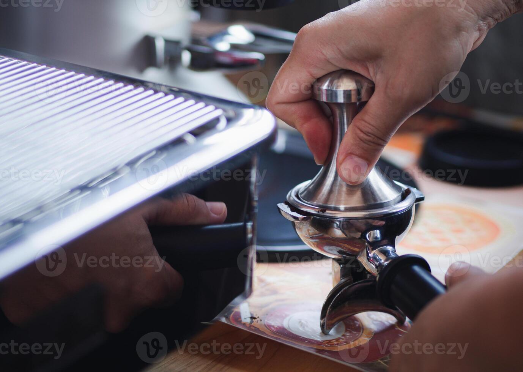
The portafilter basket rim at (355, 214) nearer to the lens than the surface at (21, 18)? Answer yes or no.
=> yes
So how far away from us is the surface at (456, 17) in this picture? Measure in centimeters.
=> 50.8 centimeters
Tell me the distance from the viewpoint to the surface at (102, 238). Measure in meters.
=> 0.423 meters
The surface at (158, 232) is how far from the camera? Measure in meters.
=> 0.461 meters
